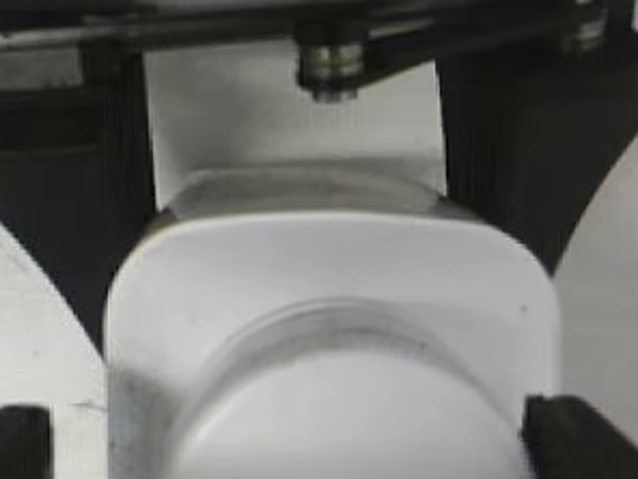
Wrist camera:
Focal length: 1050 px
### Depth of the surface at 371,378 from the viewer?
around 101 mm

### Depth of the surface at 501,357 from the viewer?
around 129 mm

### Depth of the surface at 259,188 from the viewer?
around 169 mm

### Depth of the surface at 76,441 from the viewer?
around 226 mm

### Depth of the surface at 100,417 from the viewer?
around 225 mm

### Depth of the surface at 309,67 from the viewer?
around 133 mm

